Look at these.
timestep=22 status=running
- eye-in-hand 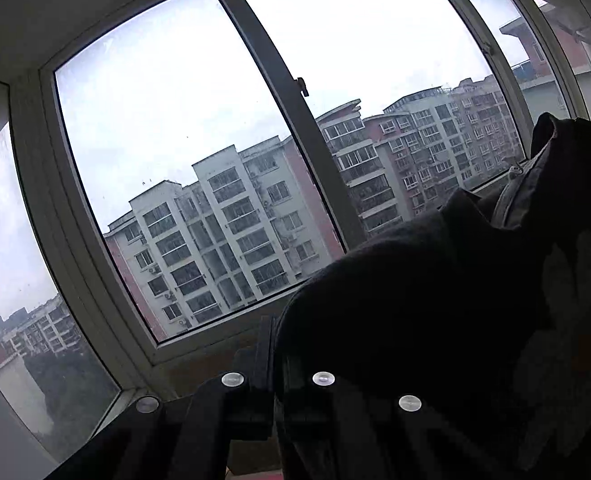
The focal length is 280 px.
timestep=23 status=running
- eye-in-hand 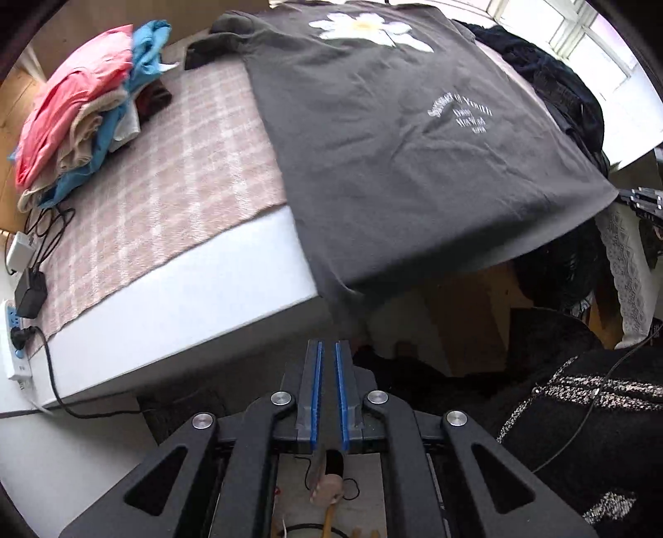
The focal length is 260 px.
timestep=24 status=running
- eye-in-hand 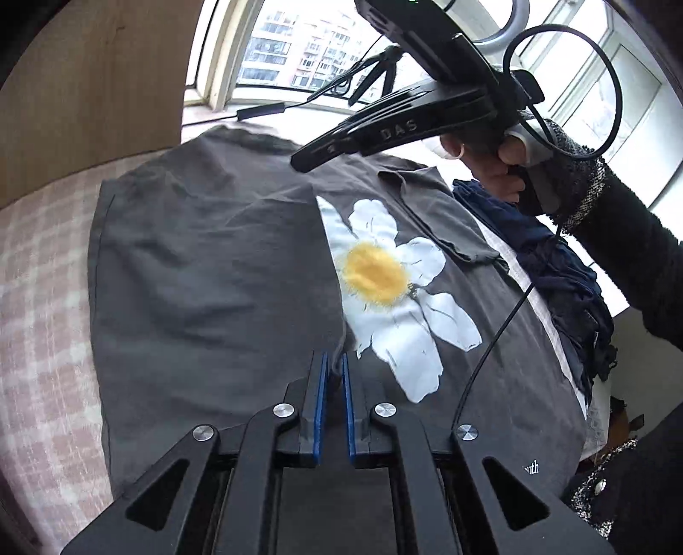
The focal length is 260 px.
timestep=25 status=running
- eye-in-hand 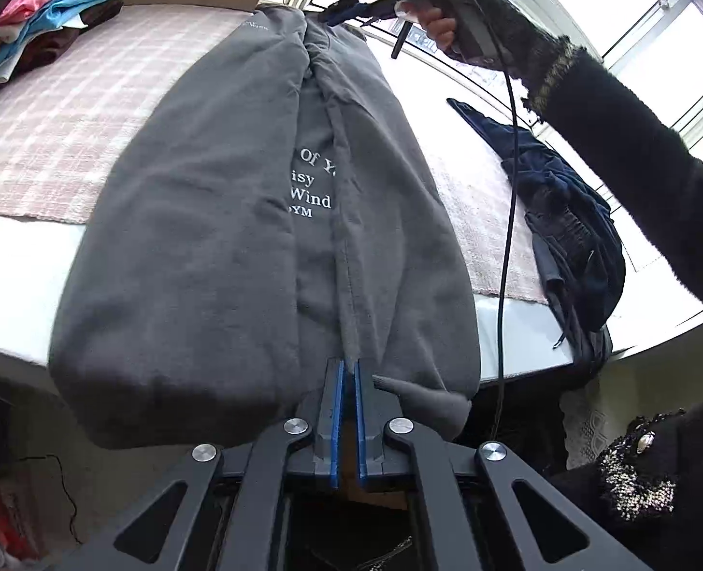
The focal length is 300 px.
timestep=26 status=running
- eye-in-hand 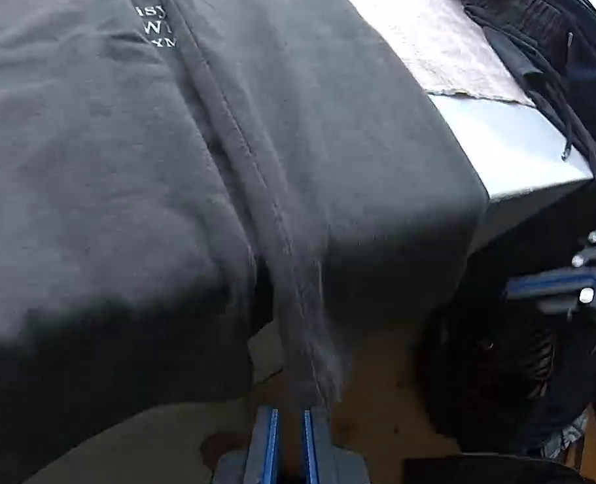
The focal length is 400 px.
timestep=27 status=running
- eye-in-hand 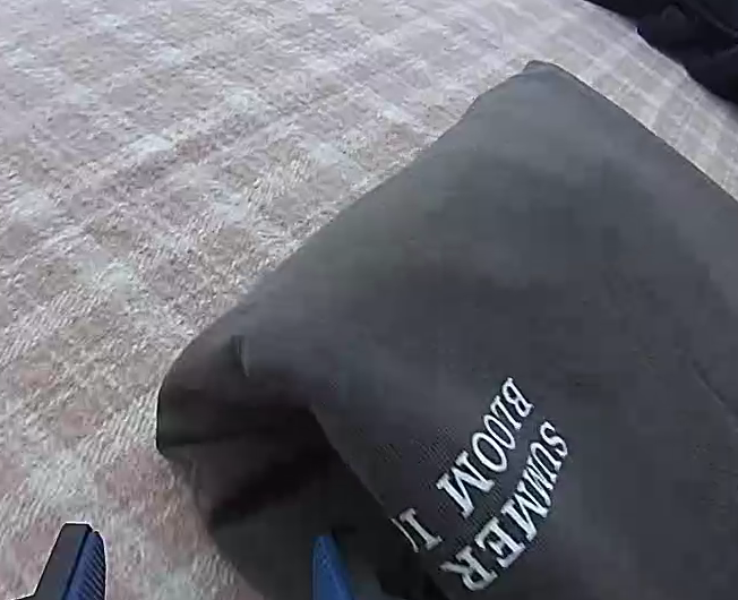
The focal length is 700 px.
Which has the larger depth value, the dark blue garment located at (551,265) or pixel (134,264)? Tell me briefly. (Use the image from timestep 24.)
The dark blue garment located at (551,265) is further.
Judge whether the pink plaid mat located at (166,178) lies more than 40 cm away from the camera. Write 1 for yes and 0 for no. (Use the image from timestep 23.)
0
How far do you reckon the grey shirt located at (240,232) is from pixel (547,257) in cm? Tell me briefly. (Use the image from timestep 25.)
Roughly 36.4 cm.
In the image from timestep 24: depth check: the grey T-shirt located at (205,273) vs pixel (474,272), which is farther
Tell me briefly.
Pixel (474,272) is the farther one.
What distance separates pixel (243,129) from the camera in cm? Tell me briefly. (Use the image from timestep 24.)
Roughly 23.3 cm.
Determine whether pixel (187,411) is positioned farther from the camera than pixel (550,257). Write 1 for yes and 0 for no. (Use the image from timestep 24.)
0
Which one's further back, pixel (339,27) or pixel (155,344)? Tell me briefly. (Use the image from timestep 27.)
Pixel (339,27).
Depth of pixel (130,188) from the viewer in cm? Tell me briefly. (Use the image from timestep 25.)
Roughly 12.6 cm from the viewpoint.
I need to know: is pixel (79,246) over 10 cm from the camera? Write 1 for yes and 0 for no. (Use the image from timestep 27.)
1
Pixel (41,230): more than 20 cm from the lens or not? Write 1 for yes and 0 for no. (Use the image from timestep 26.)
0
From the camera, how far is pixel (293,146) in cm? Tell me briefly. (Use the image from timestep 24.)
26.1 cm, roughly.
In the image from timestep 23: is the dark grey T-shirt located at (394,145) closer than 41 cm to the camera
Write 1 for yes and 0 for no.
1
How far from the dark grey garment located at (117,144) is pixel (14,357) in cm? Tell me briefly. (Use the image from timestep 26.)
The distance is about 6.8 cm.
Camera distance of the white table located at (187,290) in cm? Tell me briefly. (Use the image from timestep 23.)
15.9 cm from the camera.
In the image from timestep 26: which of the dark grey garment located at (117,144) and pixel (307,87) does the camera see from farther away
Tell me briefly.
Pixel (307,87) is more distant.
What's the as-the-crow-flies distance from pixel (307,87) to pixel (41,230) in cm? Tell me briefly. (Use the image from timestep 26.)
10.8 cm
